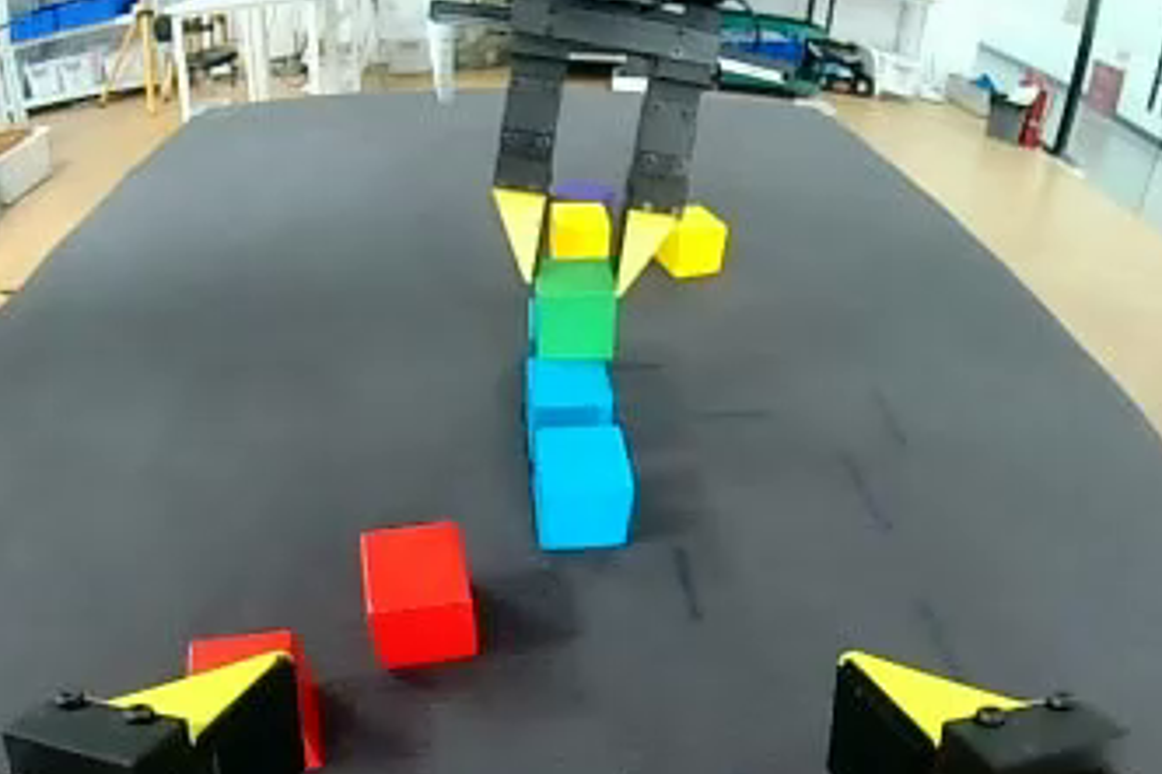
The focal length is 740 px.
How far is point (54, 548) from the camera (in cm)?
22.5
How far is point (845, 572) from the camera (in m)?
0.249
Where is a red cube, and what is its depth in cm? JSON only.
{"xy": [418, 604], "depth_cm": 19.4}
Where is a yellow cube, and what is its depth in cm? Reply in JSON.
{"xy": [691, 253], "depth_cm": 40.4}
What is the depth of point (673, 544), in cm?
25.6
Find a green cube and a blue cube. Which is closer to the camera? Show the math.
Green cube: at (575, 292), depth ≈ 27.3 cm
Blue cube: at (582, 467), depth ≈ 24.2 cm
Depths: 24.2 < 27.3
Answer: blue cube
